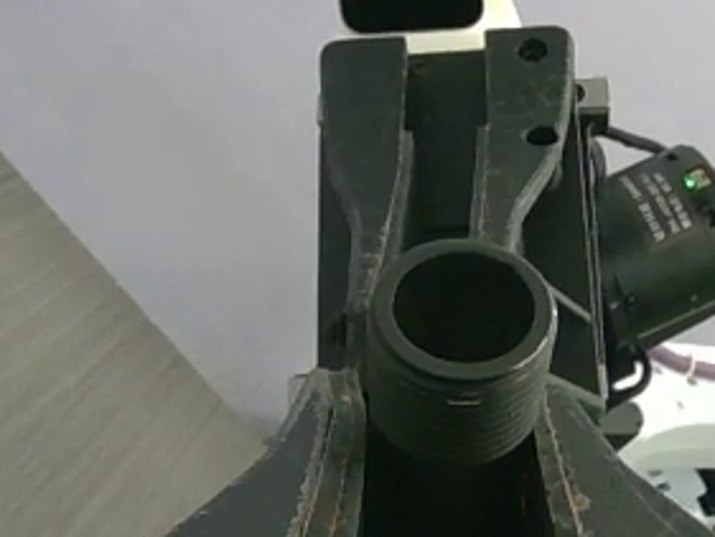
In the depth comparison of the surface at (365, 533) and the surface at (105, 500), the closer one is the surface at (365, 533).
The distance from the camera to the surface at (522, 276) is eleven centimetres.
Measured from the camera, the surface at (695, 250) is thirty-two centimetres away.
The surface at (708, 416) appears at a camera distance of forty-five centimetres.
